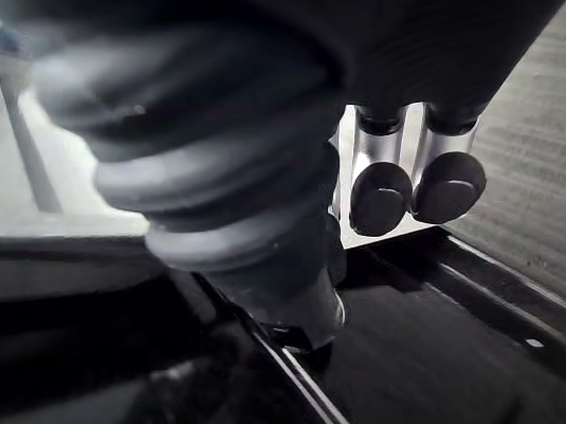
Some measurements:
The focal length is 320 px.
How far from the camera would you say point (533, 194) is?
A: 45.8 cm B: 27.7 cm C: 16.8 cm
A
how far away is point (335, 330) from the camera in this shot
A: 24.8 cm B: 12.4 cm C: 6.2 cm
B
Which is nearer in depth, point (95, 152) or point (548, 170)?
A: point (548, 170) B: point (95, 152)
B
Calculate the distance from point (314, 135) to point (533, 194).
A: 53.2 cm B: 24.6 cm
A
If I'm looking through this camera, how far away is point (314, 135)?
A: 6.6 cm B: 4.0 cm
A
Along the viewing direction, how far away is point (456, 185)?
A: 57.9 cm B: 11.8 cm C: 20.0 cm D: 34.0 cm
B
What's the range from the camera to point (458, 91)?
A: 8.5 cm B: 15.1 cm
A
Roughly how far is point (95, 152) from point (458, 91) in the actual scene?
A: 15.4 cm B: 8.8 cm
B
